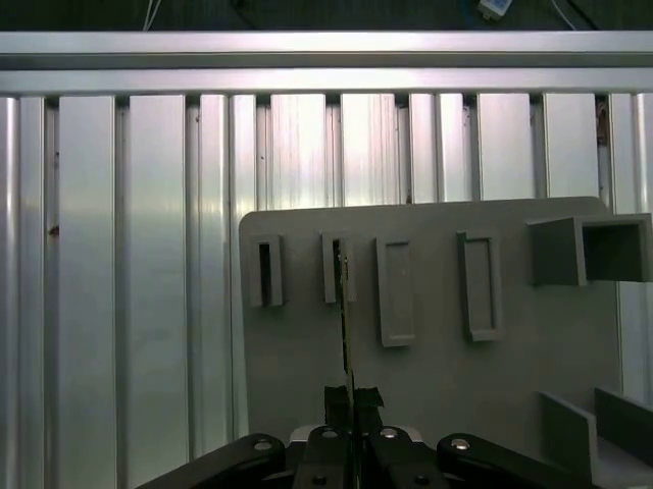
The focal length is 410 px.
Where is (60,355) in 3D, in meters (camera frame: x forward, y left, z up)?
(0.221, 0.146, -0.058)

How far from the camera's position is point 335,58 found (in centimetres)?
23.3

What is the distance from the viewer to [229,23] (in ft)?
3.490

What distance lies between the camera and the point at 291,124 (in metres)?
0.231

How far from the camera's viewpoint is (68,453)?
0.220m

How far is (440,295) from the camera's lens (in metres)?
0.221

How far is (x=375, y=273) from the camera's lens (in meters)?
0.218

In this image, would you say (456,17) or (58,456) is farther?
(456,17)

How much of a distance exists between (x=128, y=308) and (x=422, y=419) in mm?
174

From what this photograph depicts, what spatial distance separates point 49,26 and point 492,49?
1.250 meters

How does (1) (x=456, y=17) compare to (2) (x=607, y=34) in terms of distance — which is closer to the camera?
(2) (x=607, y=34)

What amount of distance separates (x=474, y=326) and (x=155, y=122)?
209mm

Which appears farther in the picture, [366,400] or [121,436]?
[121,436]

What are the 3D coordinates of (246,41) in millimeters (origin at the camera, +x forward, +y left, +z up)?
(230, 45, 120)

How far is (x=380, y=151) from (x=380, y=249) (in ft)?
0.197

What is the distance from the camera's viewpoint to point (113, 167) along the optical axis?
228mm

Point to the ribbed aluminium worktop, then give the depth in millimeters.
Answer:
(122, 254), 227 millimeters

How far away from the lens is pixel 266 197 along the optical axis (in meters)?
0.230
